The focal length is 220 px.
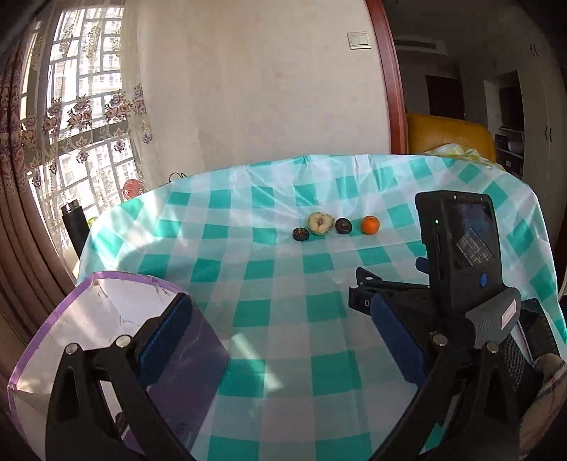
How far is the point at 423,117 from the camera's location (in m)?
1.152

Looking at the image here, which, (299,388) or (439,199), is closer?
(439,199)

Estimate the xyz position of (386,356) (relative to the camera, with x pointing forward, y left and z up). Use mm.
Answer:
(220, -130, -155)

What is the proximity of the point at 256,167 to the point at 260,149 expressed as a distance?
0.556 meters

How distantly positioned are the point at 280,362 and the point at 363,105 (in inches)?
36.09

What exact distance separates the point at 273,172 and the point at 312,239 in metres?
0.202

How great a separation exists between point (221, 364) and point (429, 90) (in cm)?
479.3

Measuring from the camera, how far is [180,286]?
1.309 ft

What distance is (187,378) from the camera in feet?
0.526

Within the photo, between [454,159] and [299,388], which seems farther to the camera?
[454,159]

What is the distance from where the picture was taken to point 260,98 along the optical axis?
0.905 metres

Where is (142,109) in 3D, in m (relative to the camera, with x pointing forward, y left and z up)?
(0.856, 0.756, 0.664)

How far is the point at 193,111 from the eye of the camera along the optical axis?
2.664ft

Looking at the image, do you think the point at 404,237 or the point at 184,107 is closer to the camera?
the point at 404,237

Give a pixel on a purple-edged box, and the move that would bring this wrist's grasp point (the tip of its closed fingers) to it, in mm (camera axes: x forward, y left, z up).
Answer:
[106,312], offset (145, 317, -108)

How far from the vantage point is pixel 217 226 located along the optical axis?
50.1cm

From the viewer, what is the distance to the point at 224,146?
3.378ft

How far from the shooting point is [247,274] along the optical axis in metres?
0.419
